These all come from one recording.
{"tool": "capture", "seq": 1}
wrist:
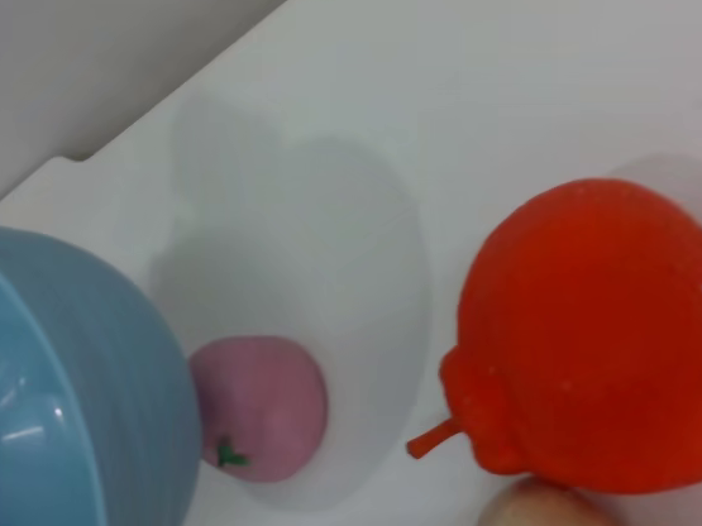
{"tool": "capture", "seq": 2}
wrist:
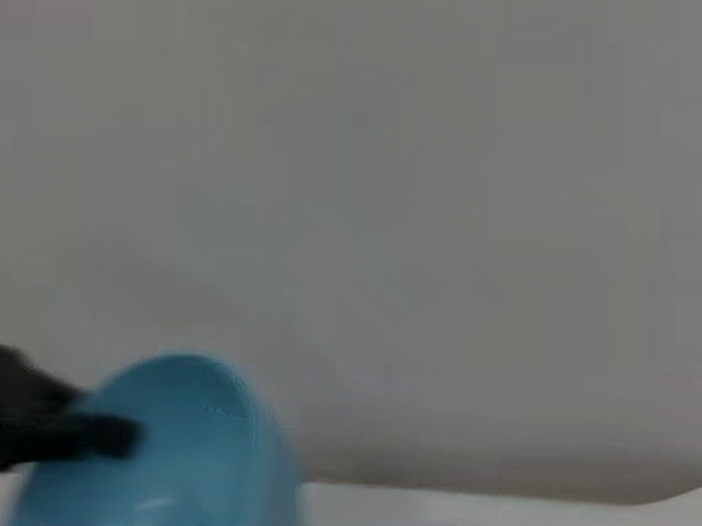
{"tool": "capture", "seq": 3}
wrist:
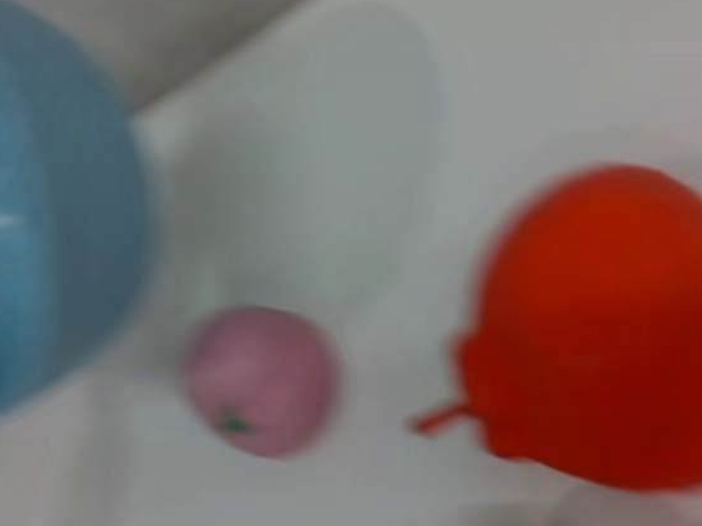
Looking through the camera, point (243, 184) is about 41.5 centimetres away.
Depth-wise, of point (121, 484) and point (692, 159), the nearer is point (692, 159).
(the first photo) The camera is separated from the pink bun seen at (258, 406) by 30.0 centimetres.
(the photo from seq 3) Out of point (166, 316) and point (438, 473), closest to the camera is point (438, 473).
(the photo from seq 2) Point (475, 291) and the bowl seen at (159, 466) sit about 19.6 centimetres from each other.
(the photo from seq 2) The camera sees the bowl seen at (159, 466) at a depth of 38.5 centimetres.
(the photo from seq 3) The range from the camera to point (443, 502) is 27.3 centimetres.
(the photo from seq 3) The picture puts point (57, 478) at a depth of 47.5 centimetres.
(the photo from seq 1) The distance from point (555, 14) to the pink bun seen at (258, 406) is 18.3 centimetres.
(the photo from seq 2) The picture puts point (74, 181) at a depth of 54.9 centimetres.
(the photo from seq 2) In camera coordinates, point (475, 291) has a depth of 44.0 centimetres.
